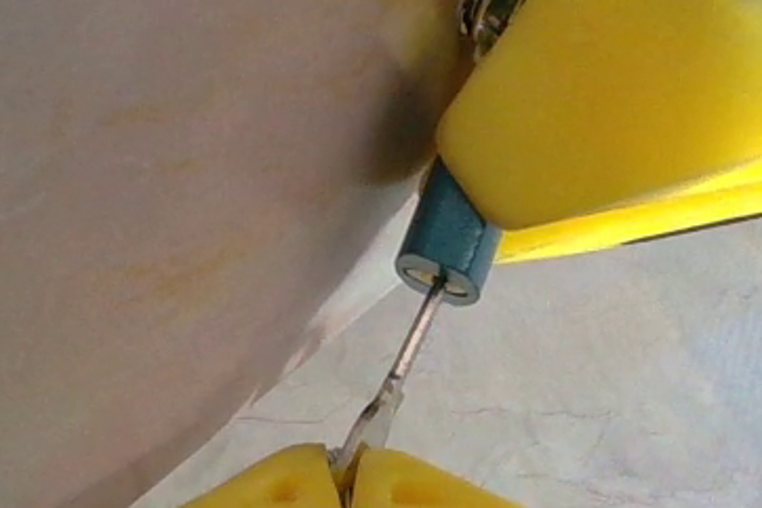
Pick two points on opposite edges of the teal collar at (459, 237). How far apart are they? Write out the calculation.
Real span ≈ 1.0 cm
Opposite edges: (412, 219), (495, 251)
Apparent span = √((495 − 412)² + (251 − 219)²) = 89 px
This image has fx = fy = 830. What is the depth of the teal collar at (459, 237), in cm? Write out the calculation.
Distance = focal length × real span / apparent span = 830 × 1.0 / 89 = 9.3 cm
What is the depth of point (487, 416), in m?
0.29
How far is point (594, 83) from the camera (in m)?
0.08
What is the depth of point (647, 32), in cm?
7.9
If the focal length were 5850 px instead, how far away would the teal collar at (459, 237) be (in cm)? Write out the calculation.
Distance = focal length × real span / apparent span = 5850 × 1.0 / 89 = 65.7 cm
